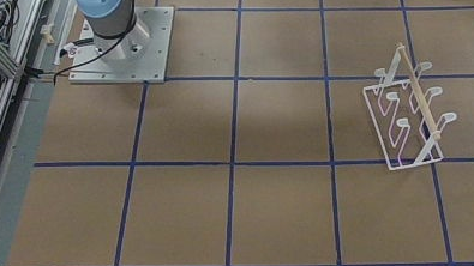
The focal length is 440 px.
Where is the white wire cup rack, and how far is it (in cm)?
(401, 107), 113.6 cm
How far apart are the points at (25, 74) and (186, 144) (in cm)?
135.9
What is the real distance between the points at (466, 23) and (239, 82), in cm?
67.0
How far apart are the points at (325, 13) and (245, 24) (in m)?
0.237
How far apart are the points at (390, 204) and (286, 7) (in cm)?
63.2
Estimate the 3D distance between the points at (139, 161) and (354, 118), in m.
0.540
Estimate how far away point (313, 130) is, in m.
1.105
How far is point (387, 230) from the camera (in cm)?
98.0
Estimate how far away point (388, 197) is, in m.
1.020
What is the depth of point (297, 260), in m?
0.952
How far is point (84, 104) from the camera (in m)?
1.146
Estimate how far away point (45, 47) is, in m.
2.238
